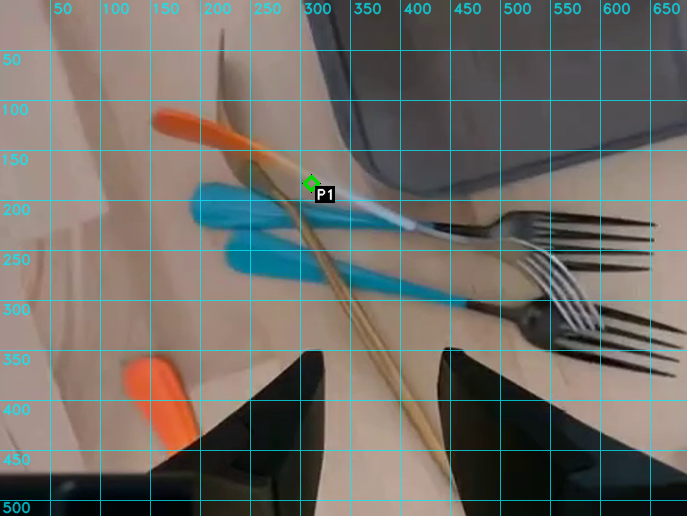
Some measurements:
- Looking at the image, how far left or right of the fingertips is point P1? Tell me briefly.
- From here, 0.022 m left.
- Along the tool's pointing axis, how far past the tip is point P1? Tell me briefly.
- About 0.109 m.
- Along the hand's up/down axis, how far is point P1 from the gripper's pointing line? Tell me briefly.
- Should be 0.021 m up.
